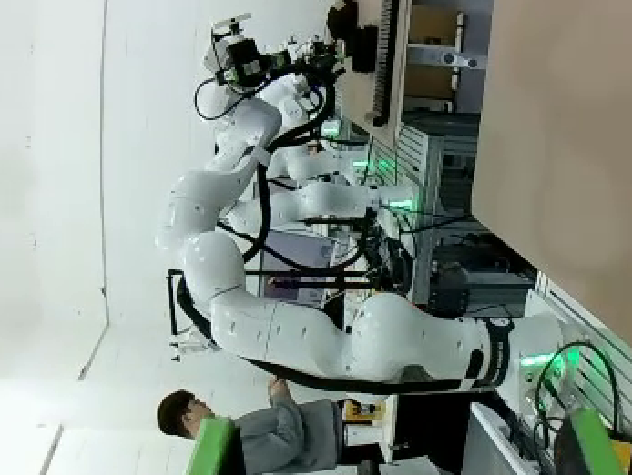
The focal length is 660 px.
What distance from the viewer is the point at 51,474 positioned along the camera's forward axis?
3528 millimetres

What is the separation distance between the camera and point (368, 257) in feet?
8.507

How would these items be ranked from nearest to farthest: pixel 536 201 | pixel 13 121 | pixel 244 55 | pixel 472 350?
pixel 536 201 < pixel 472 350 < pixel 244 55 < pixel 13 121

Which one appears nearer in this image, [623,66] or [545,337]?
[623,66]

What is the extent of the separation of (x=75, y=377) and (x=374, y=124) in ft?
11.176

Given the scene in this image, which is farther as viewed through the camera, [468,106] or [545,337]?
[468,106]

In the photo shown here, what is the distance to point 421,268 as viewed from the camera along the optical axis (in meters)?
2.201

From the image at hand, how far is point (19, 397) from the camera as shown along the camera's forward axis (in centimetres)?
423.5

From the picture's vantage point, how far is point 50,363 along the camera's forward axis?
4764mm

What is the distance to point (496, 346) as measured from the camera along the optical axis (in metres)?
1.114

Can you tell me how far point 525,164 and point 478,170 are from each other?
0.721 feet

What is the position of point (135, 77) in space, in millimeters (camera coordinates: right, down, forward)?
(-1440, -1265, 5002)

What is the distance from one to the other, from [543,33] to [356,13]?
1953 mm

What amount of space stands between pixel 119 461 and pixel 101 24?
3.246 m

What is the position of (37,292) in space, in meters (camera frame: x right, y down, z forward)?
(-2.384, 0.449, 5.279)

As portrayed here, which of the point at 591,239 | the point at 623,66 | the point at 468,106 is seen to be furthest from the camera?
the point at 468,106

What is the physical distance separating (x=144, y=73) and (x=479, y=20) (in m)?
2.627

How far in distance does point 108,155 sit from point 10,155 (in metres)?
0.837

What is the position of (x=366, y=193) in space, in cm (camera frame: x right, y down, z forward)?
(16.9, -14.6, 219.1)

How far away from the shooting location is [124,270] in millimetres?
5374

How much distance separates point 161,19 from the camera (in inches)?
193.89

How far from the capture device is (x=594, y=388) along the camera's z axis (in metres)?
1.022

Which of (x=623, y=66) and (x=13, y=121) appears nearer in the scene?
(x=623, y=66)
